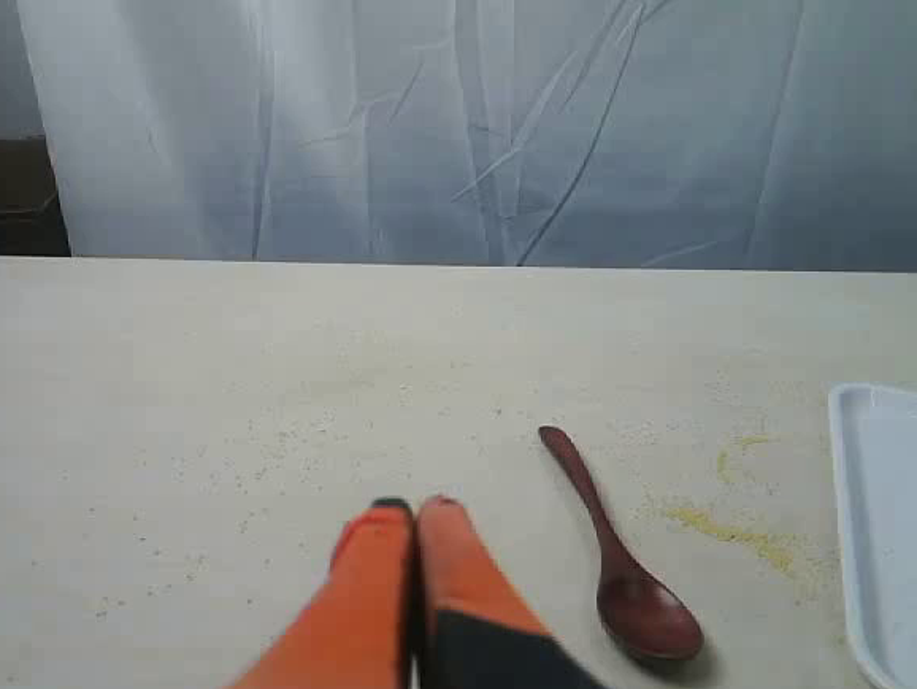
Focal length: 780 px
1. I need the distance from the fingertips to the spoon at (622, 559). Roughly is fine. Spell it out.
twenty-seven centimetres
